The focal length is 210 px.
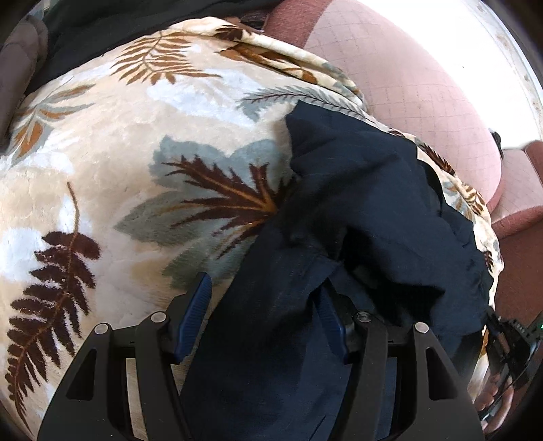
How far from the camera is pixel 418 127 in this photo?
1.038 ft

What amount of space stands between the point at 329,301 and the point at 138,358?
3.10 inches

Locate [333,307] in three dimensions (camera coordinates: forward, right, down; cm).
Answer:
(8.0, 2.9, 3.3)

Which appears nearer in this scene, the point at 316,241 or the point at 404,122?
the point at 316,241

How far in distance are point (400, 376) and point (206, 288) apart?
0.096m

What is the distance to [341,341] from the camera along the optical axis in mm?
65

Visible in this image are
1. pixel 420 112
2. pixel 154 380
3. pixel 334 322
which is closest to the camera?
pixel 154 380

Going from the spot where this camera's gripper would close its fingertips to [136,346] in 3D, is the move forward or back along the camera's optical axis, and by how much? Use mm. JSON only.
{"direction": "back", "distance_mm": 77}

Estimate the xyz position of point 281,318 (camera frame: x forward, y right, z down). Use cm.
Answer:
(9.0, 0.8, 4.1)

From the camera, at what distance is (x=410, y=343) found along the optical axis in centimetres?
5.6

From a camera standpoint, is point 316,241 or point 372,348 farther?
point 316,241

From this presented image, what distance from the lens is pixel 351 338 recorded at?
65 millimetres

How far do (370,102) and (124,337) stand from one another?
48.2 cm

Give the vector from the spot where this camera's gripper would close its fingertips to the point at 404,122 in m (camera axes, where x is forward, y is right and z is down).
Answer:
(0.195, 0.294, -0.257)

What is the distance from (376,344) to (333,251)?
0.052m

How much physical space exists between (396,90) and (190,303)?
477mm

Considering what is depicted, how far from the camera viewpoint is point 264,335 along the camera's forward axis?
8.8cm

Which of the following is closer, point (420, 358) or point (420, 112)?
point (420, 358)

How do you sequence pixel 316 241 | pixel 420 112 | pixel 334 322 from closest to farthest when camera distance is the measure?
1. pixel 334 322
2. pixel 316 241
3. pixel 420 112

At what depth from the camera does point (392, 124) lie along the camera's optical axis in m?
0.337

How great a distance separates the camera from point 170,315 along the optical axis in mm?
73

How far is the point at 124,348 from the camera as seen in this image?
56 mm

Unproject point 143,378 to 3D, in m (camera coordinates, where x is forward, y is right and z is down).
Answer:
(0.042, -0.035, 0.044)

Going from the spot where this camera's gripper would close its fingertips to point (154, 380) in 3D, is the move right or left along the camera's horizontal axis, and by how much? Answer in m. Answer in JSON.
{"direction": "left", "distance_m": 0.031}

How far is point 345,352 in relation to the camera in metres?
0.061

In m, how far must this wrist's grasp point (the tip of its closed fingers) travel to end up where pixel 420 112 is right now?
0.463

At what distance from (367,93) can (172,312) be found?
45.6 cm
